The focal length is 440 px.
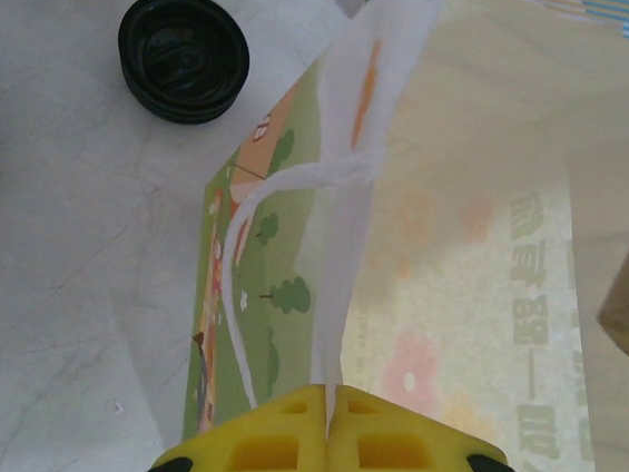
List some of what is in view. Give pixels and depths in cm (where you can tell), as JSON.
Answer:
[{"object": "table", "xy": [62, 255], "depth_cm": 30.2}, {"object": "paper bag", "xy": [463, 266]}]

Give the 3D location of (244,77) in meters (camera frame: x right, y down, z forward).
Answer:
(-0.052, -0.119, 0.331)

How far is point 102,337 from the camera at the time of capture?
305mm

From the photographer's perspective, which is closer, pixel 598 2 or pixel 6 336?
pixel 6 336

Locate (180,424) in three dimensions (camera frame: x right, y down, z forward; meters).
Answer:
(-0.098, 0.139, 0.319)

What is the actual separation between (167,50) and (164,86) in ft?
0.10

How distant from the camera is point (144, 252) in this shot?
326mm

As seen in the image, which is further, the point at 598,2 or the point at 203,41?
the point at 598,2

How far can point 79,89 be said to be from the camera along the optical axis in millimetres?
323

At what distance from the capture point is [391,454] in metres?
0.07

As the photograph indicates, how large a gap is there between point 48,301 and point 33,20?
0.656 feet

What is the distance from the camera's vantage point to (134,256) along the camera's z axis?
0.32 meters

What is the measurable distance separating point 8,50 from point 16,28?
1.8 cm

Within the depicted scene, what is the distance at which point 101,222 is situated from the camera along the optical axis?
316 mm

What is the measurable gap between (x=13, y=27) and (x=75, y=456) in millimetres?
297

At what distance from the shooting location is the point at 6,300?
0.927 ft

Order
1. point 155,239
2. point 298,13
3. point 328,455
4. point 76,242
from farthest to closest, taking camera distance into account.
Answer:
1. point 298,13
2. point 155,239
3. point 76,242
4. point 328,455

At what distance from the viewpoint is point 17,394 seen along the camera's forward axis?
0.28 meters
